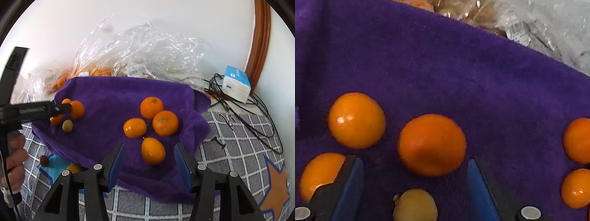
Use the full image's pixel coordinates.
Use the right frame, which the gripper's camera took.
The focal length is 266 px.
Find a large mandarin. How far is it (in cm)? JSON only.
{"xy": [431, 144], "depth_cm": 14.9}
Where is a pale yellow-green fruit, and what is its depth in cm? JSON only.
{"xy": [415, 210], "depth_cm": 13.5}
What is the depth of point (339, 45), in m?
0.20
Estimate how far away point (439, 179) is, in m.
0.17
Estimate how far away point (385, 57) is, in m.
0.21
